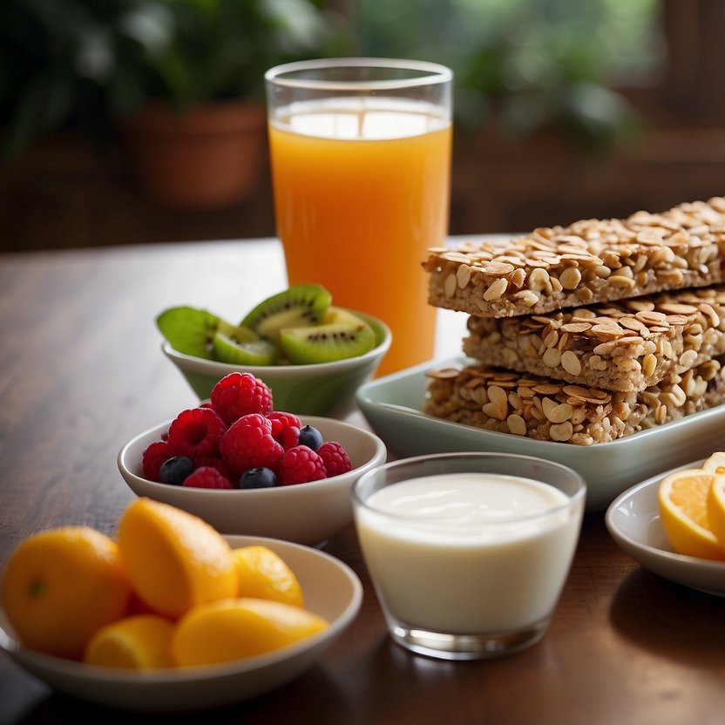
Comparing the glass of orange juice at (363, 185) with the white bowl at (272, 502), the object at greater depth is the glass of orange juice.
Along the camera's viewing axis, the glass of milk at (469, 547) is 61 centimetres out.
Along the camera's viewing axis, the mint green serving tray at (614, 455) is 73 centimetres out.
Of the surface at (312, 175) and the surface at (423, 493), the lower depth value goes to the surface at (423, 493).
The distance from the camera to the bowl of berries at (254, 464) comes out to 68 centimetres.
The surface at (312, 175) and the bowl of berries at (254, 464) sit about 26 centimetres from each other.
The distance from the camera to the surface at (124, 571) is 60 centimetres.
